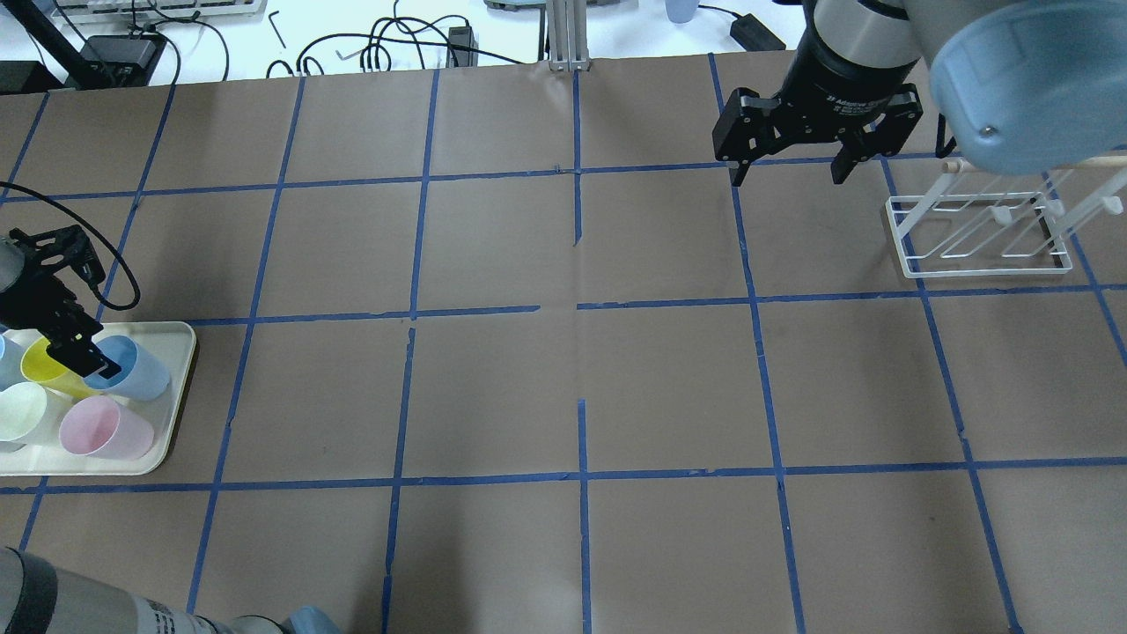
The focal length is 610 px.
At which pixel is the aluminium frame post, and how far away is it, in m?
(568, 43), 1.010 m
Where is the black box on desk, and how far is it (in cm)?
(108, 61), 122.1 cm
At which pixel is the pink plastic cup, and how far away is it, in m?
(98, 426), 0.804 m
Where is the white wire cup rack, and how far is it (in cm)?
(990, 231), 88.0 cm
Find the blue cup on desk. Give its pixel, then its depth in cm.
(677, 11), 119.5 cm
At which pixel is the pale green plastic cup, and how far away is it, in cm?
(22, 404), 80.5 cm
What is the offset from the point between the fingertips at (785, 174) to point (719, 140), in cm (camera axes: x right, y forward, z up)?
-7.2, -4.8, 1.8
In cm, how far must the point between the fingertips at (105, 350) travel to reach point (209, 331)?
12.5
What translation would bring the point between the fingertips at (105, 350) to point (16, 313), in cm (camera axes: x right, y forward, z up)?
0.5, -13.7, 4.8
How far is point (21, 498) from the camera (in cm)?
80.8
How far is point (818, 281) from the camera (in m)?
0.878
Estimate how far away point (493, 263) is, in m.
0.920
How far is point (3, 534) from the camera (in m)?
0.796
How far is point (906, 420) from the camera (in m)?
0.796
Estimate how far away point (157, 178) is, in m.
1.030
